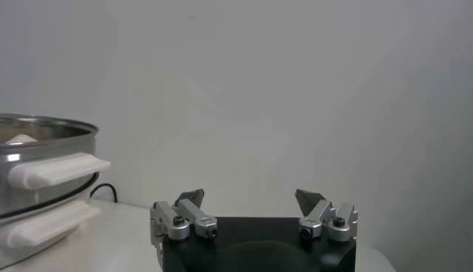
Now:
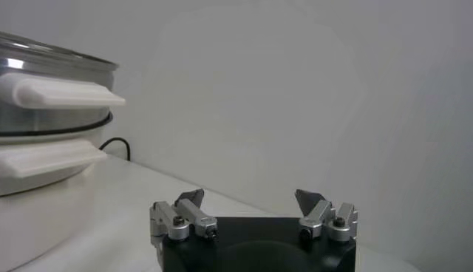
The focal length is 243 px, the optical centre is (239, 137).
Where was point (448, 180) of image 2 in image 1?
[391, 174]
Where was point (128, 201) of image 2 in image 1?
[122, 242]
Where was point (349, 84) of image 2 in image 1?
[298, 107]
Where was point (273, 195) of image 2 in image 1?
[252, 212]
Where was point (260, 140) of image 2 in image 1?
[232, 165]
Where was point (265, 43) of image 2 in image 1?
[223, 82]
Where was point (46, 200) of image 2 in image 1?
[52, 258]
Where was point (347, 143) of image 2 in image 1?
[306, 156]
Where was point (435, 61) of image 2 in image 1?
[361, 80]
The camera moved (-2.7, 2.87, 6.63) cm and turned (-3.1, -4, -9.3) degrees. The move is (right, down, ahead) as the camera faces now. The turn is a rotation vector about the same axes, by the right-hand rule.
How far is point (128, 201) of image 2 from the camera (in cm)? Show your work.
In image 1: (122, 242)
Lens distortion: small
Without the rotation = (122, 242) rotated by (3.1, 4, 9.3) degrees = (131, 206)
Shift in y = 206 - 201 = 5 px, too small to triangulate
Depth ~ 41.8 cm
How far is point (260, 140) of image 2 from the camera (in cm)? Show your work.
In image 1: (232, 165)
Lens distortion: small
Without the rotation = (232, 165) rotated by (3.1, 4, 9.3) degrees = (246, 152)
Shift in x = 246 - 260 = -14 px
Pixels from centre = 246 - 239 = 7 px
Depth = (focal length * move right - pixels from centre * move ahead) / shift = (243 * (-2.7) - 7 * 6.63) / (-14) = (-656.1 - 46.41) / (-14) = -702.51 / (-14) = 50.2 cm
